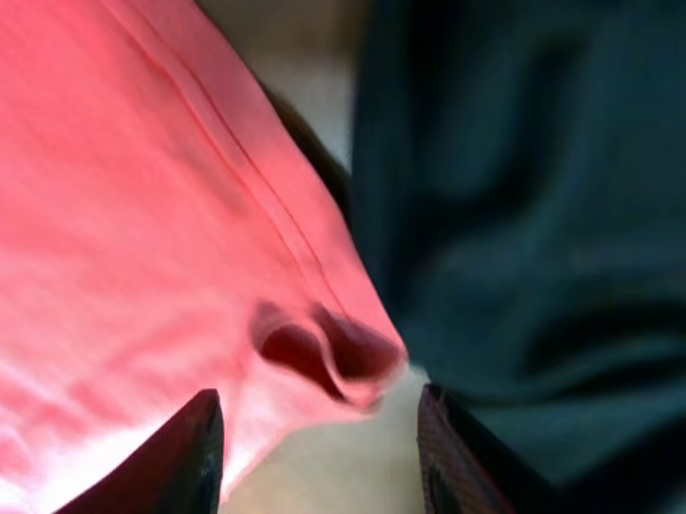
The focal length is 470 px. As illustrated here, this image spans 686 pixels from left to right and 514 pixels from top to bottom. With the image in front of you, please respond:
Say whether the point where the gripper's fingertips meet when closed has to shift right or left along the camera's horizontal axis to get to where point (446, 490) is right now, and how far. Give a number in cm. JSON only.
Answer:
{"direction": "right", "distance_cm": 2.3}

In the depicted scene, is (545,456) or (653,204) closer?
(653,204)

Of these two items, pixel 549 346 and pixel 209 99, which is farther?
pixel 549 346

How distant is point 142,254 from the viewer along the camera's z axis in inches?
5.74

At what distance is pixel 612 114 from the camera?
0.359 feet

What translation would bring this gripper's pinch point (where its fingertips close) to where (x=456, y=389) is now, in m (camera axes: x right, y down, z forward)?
(0.040, 0.006, 0.048)

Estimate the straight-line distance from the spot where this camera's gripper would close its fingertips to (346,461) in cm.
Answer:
11.1

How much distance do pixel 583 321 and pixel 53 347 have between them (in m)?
0.19

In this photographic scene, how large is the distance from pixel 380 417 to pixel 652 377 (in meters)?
0.09

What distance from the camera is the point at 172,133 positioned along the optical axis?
123mm

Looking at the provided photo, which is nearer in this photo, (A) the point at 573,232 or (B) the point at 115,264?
(A) the point at 573,232

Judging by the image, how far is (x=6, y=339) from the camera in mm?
172

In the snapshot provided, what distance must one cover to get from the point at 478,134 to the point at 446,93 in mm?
12

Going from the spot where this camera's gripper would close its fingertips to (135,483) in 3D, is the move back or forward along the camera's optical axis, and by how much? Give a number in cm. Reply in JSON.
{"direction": "back", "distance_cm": 3.7}

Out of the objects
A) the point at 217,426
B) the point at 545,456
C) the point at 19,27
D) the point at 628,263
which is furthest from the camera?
the point at 545,456

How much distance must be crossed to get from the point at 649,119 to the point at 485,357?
0.237 feet

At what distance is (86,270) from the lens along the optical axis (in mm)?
150

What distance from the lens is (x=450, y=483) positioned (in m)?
0.08

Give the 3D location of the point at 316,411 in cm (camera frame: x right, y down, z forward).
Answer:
(-1.0, 6.0, 17.9)

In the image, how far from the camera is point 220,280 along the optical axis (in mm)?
151

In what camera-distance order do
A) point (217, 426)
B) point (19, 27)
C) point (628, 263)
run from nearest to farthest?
1. point (217, 426)
2. point (19, 27)
3. point (628, 263)

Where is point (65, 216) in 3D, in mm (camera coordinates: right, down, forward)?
(-87, -13, 139)

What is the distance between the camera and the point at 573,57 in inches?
3.93

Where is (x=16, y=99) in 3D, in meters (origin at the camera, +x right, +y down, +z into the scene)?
(-0.089, -0.043, 0.120)

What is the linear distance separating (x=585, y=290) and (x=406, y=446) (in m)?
0.09

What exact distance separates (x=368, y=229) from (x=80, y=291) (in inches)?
4.17

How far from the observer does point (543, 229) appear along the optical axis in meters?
0.12
